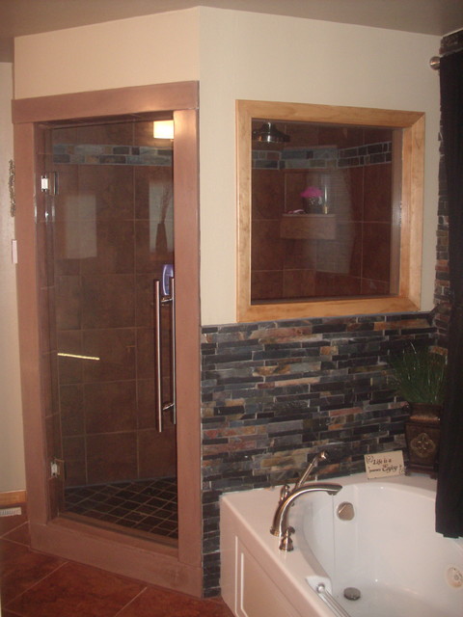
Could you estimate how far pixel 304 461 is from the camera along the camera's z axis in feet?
9.22

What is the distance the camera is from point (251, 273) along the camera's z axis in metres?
2.67

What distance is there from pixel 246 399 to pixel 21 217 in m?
1.29

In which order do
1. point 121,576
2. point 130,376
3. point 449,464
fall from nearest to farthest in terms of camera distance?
point 449,464 → point 121,576 → point 130,376

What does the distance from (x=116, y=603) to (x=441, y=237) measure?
210 cm

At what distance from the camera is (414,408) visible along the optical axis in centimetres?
282

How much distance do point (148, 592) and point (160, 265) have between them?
144 centimetres

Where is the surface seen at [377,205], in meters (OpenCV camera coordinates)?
(0.65, -0.46, 2.88)

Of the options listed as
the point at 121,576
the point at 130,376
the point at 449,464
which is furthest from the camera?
the point at 130,376

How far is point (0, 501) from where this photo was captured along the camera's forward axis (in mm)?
3439

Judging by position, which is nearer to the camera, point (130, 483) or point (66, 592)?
point (66, 592)

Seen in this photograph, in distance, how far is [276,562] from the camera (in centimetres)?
213

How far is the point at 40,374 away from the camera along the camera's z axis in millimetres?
2938

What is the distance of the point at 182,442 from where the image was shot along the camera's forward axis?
2660mm

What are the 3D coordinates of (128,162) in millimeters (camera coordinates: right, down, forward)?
(-504, -717, 3166)

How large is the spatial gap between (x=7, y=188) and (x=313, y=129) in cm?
161

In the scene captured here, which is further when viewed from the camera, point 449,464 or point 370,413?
point 370,413

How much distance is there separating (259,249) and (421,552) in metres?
1.38

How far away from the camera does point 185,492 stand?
2693mm

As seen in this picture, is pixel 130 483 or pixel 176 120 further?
pixel 130 483

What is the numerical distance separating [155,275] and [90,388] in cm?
68

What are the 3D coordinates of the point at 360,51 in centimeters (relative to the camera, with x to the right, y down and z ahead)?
(54, -107, 270)

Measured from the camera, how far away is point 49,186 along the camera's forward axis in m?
2.93
